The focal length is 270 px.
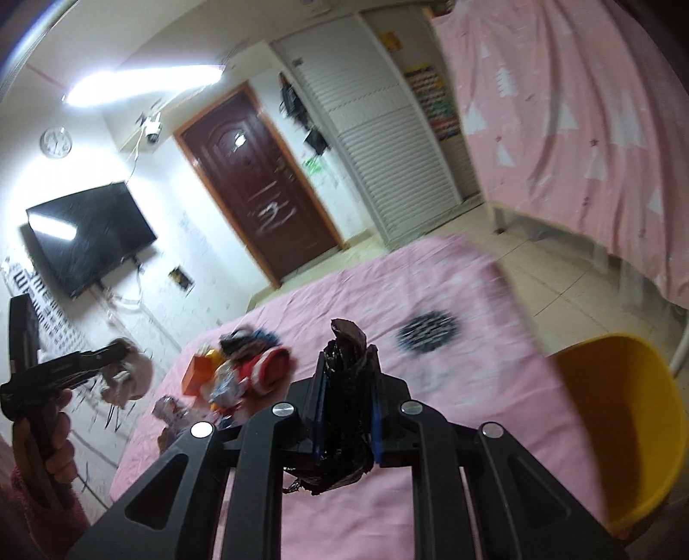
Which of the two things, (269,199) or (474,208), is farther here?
(269,199)

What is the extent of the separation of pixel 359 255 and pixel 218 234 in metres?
1.441

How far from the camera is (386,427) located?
71 mm

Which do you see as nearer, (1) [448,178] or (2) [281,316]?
(2) [281,316]

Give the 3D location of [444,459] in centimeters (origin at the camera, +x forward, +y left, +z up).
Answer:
(5.5, -2.5, -4.2)

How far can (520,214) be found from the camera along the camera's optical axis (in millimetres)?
1214

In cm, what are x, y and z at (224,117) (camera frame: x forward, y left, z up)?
(193.4, 117.6, 170.7)

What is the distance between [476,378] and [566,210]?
4.075 feet

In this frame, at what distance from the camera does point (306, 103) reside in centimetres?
152.5

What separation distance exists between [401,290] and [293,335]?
0.466ft

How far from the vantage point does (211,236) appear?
240.2cm

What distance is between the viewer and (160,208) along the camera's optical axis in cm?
176.1

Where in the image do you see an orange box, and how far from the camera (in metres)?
(194, 373), 0.269 metres

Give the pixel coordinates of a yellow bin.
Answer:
[620,431]

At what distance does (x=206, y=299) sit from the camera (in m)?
1.949

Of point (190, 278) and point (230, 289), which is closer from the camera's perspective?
point (190, 278)

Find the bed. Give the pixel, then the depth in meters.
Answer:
(452, 388), 0.162 meters

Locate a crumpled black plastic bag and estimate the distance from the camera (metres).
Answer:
(347, 388), 0.094 metres

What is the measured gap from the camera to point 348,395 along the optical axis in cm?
9.4

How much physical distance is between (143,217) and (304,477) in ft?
6.633

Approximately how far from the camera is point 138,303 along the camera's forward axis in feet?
3.909
